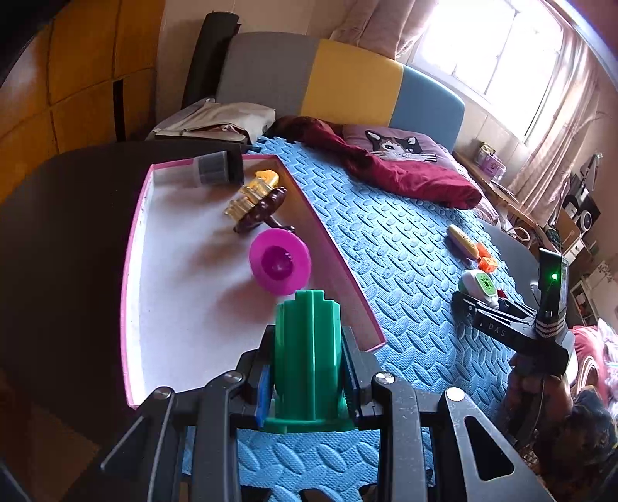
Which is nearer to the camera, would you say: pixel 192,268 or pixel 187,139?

pixel 192,268

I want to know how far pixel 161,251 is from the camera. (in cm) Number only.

20.5

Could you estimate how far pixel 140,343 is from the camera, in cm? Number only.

14.6

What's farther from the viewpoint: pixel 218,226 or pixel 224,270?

pixel 218,226

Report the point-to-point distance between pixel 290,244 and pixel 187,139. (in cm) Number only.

46.0

